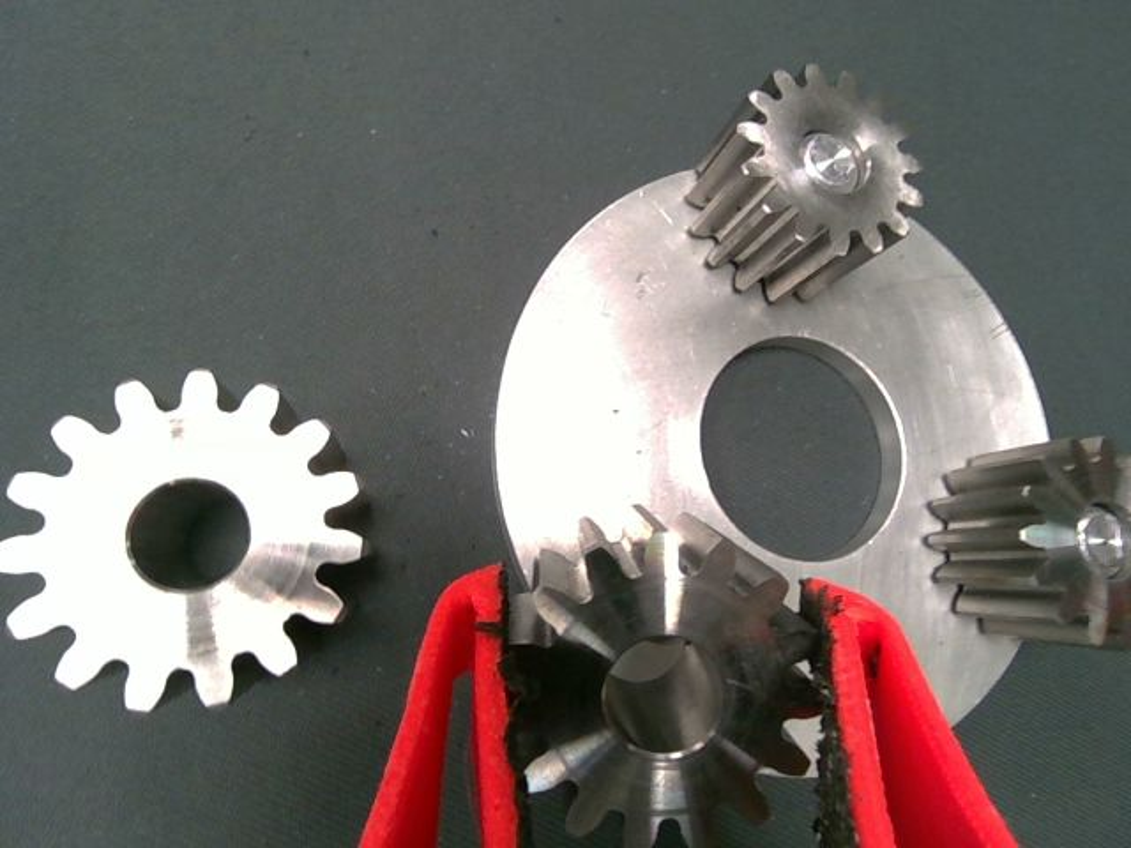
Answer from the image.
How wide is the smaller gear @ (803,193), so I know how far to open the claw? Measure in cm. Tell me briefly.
The smaller gear @ (803,193) is approximately 4.9 centimeters in width.
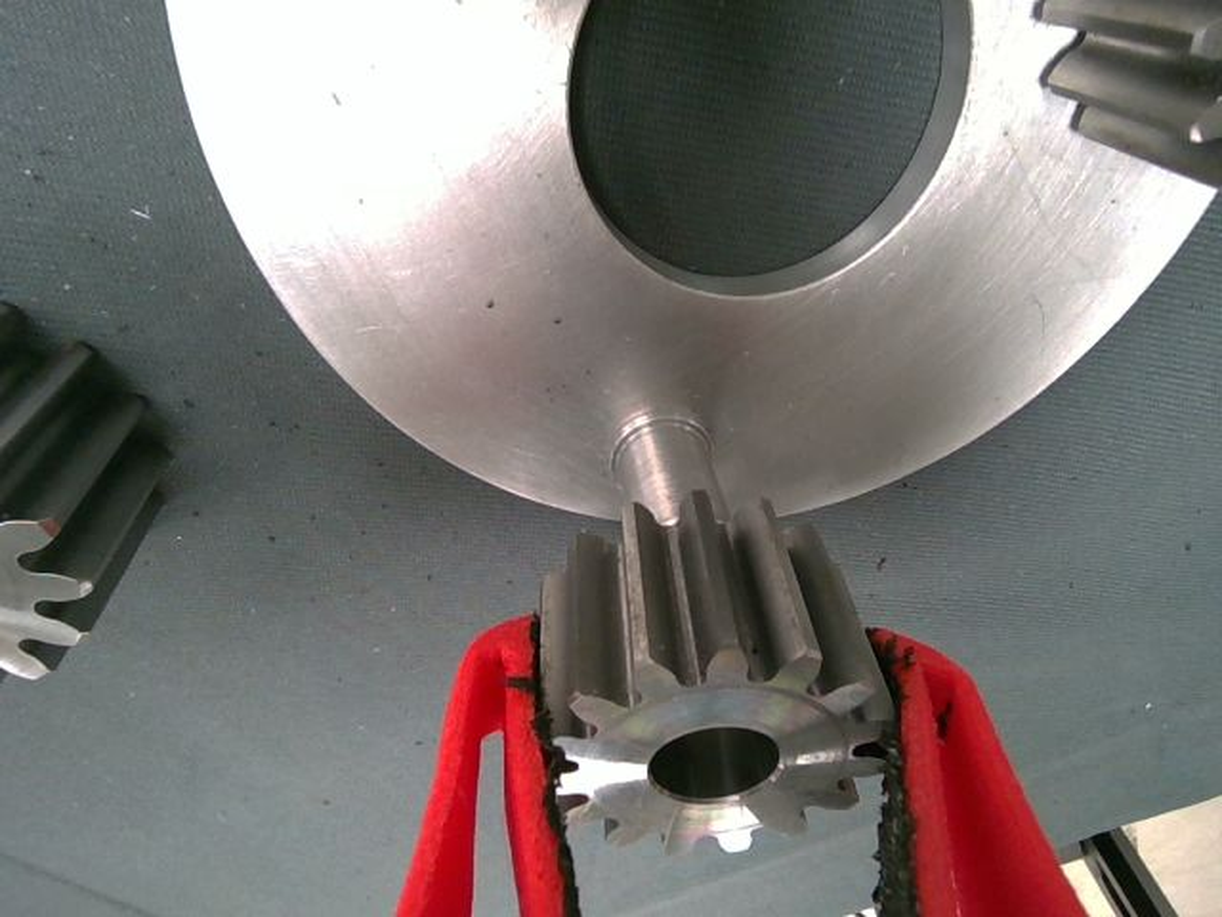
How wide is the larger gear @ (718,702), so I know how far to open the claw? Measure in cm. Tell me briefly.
The larger gear @ (718,702) is approximately 3.6 centimeters in width.
